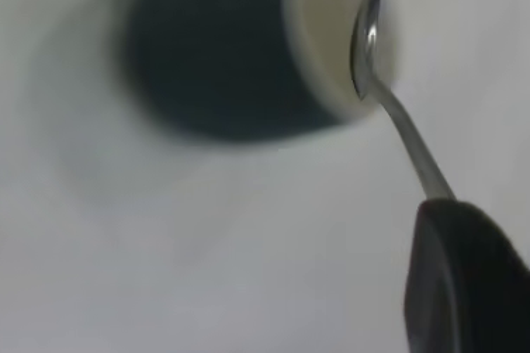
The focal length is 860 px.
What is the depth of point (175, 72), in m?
0.348
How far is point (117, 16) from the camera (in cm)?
37.1
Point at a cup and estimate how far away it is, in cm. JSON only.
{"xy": [239, 30], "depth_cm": 32.7}
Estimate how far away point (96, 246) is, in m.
0.343
